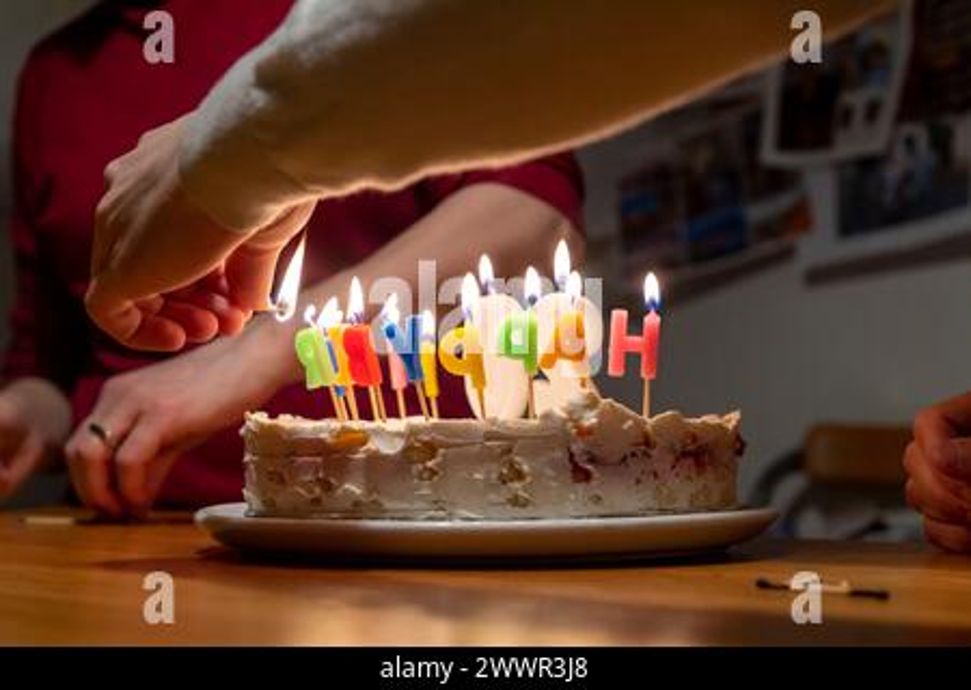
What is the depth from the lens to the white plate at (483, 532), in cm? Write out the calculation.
Opposite edges: (202, 528), (758, 536)
True size across the view: about 30.2 cm
Size in the image = sqrt((758 - 202)^2 + (536 - 528)^2) = 556 px
Focal length: about 1510 px
Distance from the camera = focal length * true size / size in the image = 1510 * 30.2 / 556 = 82.0 cm
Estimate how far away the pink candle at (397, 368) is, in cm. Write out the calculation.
Opposite edges: (394, 351), (400, 390)
True size across the view: about 2.5 cm
Size in the image = sqrt((400 - 394)^2 + (390 - 351)^2) = 39 px
Distance from the camera = focal length * true size / size in the image = 1510 * 2.5 / 39 = 96.8 cm
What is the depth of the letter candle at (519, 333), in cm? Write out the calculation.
Opposite edges: (530, 268), (527, 417)
True size across the view: about 9.1 cm
Size in the image = sqrt((530 - 527)^2 + (417 - 268)^2) = 149 px
Distance from the camera = focal length * true size / size in the image = 1510 * 9.1 / 149 = 92.2 cm
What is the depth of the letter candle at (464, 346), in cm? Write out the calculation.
Opposite edges: (468, 273), (477, 418)
True size across the view: about 9.0 cm
Size in the image = sqrt((477 - 468)^2 + (418 - 273)^2) = 145 px
Distance from the camera = focal length * true size / size in the image = 1510 * 9.0 / 145 = 93.7 cm
